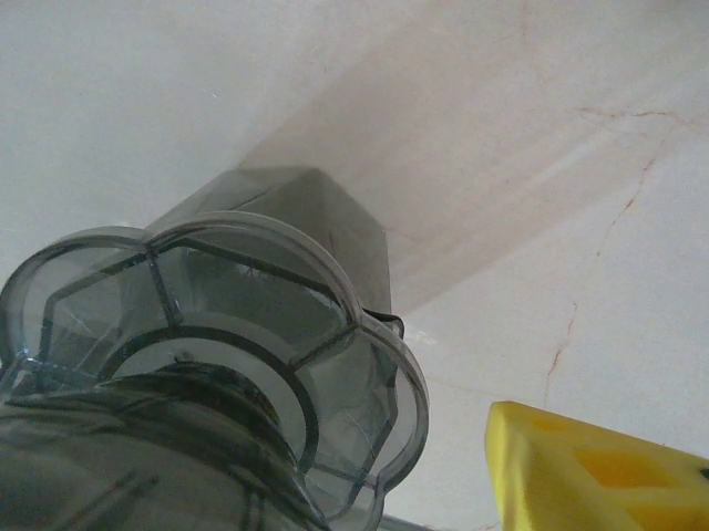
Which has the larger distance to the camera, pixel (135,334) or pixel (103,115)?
pixel (103,115)
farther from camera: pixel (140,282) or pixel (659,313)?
pixel (659,313)
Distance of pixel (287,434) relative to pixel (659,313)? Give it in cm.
18.1 centimetres
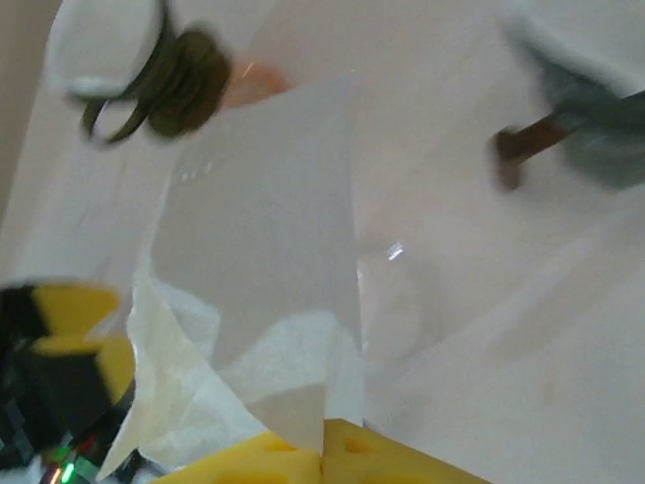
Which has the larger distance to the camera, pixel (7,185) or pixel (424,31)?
pixel (7,185)
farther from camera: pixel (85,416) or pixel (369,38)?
pixel (369,38)
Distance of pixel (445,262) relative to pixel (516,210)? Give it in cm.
6.2 centimetres
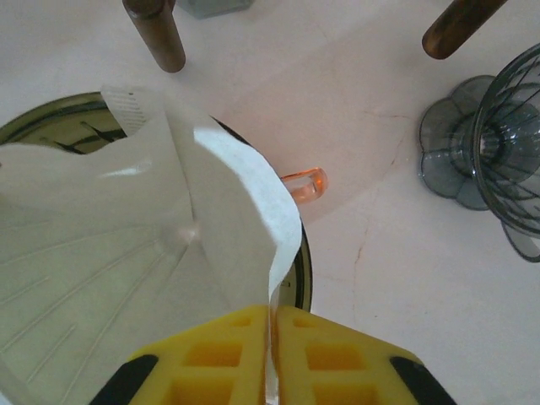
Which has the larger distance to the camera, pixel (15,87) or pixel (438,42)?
pixel (15,87)
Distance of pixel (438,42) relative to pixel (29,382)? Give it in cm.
25.6 centimetres
